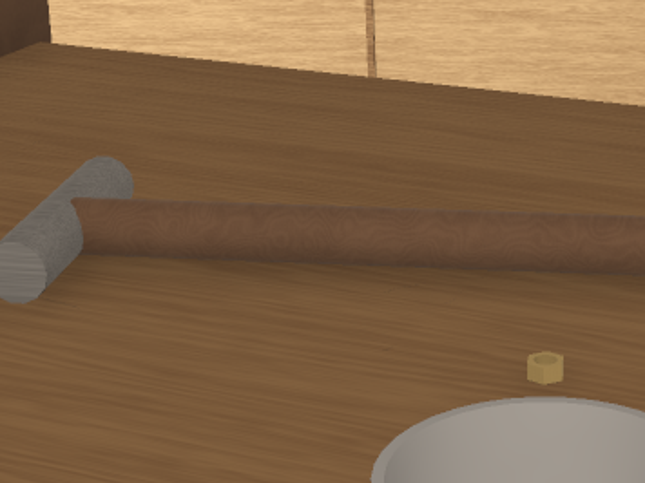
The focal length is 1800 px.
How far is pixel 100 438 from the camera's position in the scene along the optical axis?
62.9 centimetres

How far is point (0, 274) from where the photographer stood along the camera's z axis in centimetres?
74.3

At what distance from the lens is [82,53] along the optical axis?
1117mm

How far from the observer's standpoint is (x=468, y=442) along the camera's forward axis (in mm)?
454

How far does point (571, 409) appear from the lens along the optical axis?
0.452 m

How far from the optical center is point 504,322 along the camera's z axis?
0.703 m

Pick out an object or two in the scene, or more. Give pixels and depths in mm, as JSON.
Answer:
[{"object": "nut", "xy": [544, 368], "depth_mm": 647}, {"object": "hammer", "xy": [307, 236], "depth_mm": 756}]

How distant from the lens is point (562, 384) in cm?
64.9
